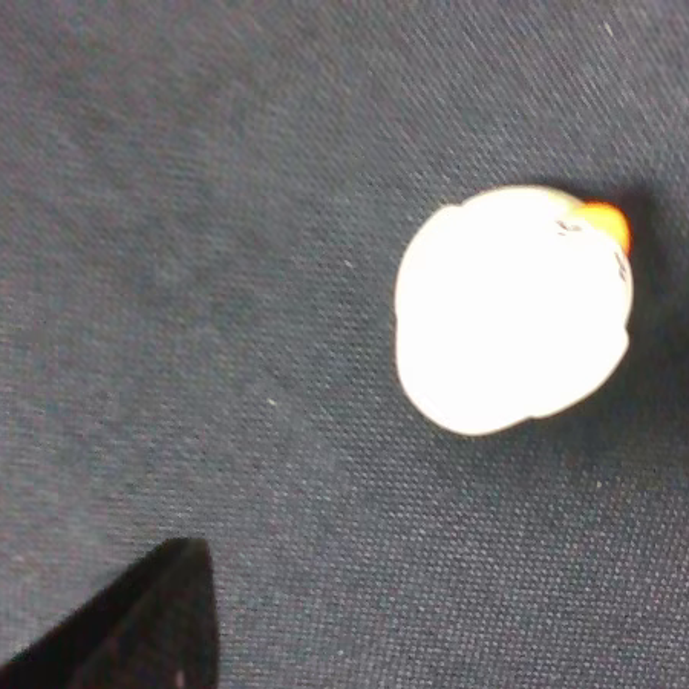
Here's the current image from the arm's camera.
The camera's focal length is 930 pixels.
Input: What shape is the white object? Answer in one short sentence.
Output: It is roundish with a slightly lumpy outline.
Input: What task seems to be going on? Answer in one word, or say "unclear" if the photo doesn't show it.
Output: Unclear
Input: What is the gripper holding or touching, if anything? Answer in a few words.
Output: Nothing that can be seen
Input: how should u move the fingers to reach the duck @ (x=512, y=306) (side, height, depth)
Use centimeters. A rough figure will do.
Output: 1 cm to the right, 2 cm up, 5 cm forward
